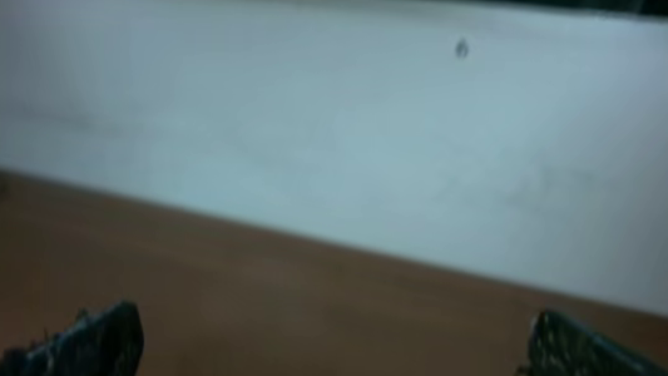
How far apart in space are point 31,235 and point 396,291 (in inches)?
21.78

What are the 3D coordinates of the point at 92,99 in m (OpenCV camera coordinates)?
(-0.434, -0.159, 0.729)

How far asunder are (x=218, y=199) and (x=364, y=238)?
0.269m

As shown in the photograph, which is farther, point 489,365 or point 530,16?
point 530,16

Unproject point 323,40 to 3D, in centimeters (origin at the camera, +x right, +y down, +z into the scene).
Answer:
(-1.4, -21.4, 58.5)

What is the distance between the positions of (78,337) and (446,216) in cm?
59.7

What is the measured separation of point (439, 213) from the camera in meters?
0.631

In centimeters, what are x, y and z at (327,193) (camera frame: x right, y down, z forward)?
(-1.0, 0.9, 67.1)

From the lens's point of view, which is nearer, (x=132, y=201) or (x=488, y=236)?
(x=488, y=236)

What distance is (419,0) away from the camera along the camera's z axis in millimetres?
540

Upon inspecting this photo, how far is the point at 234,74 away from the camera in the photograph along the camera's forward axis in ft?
2.097

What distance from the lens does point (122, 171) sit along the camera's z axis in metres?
0.767

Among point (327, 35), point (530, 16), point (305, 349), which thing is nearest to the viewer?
point (305, 349)

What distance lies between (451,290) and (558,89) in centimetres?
31.3

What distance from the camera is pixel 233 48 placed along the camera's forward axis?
2.049 feet

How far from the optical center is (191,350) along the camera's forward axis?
44.8 centimetres

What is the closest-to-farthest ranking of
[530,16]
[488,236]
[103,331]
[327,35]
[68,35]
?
[103,331] → [530,16] → [327,35] → [488,236] → [68,35]

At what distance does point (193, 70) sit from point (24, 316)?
40.4 centimetres

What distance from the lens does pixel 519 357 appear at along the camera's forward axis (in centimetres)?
47.9

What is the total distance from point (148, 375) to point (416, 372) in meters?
0.278

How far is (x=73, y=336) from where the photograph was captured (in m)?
0.074

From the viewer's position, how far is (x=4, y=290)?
0.507 metres

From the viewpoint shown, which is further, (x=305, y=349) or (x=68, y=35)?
(x=68, y=35)
